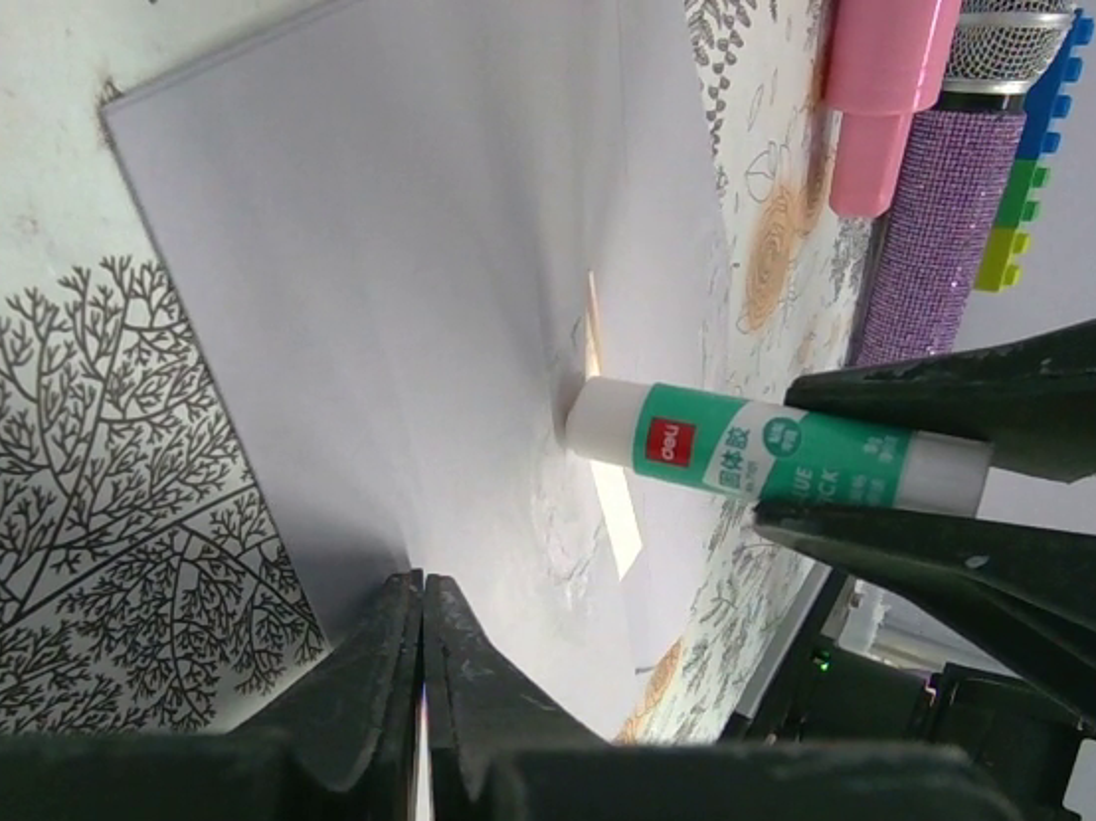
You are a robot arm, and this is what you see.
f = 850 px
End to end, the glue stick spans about 75 mm.
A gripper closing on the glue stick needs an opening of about 18 mm.
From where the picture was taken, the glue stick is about 157 mm away.
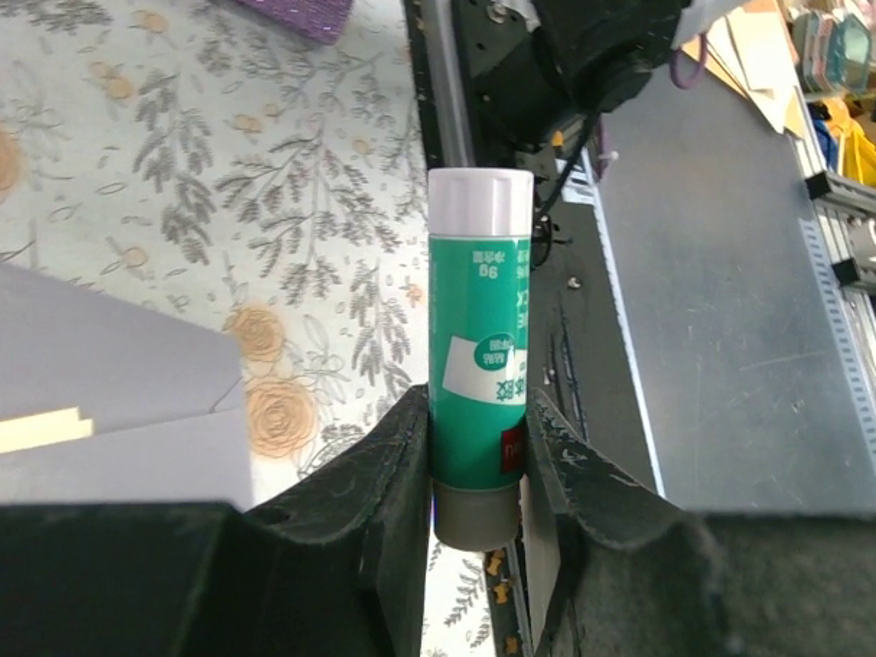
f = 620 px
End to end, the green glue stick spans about 73 mm.
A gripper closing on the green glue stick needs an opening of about 18 mm.
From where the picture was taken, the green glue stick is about 108 mm away.
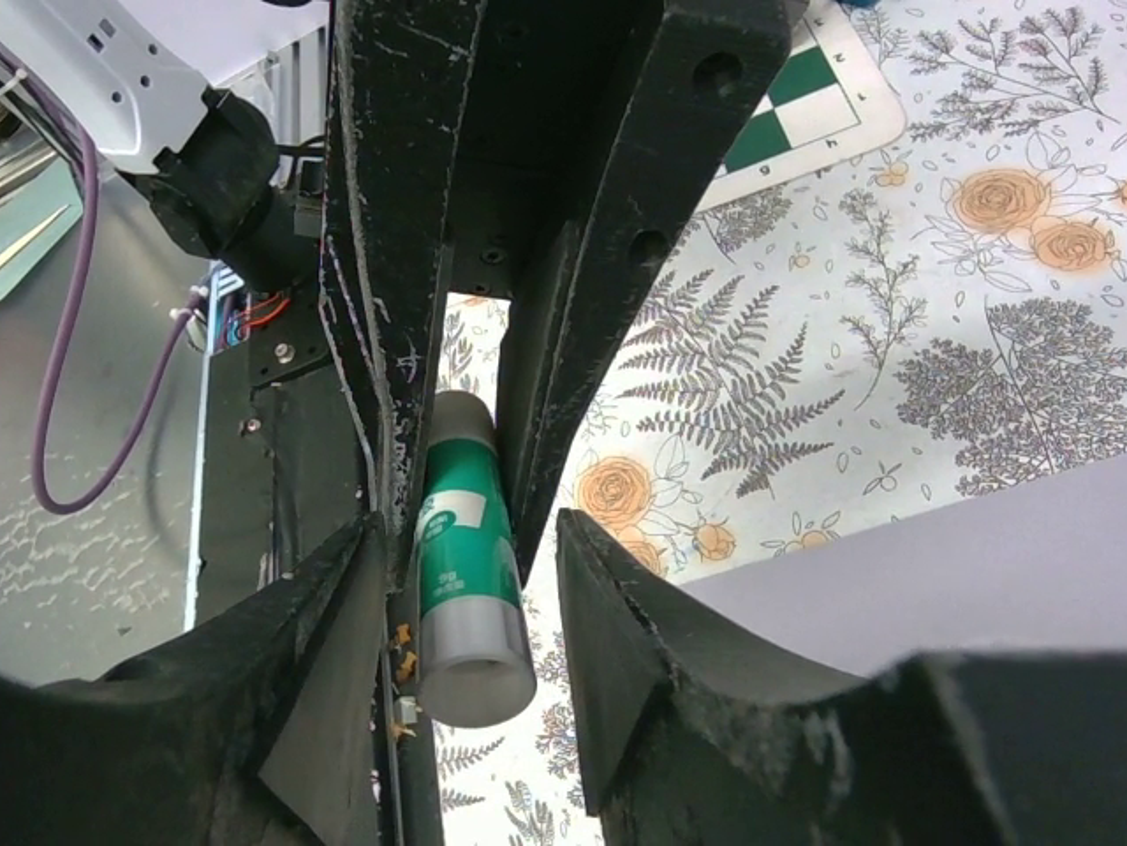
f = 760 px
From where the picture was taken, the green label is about 135 mm away.
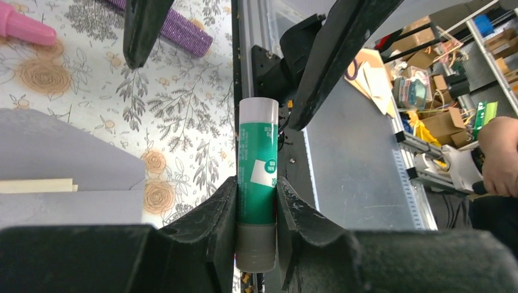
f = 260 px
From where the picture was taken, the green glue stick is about 125 mm away.
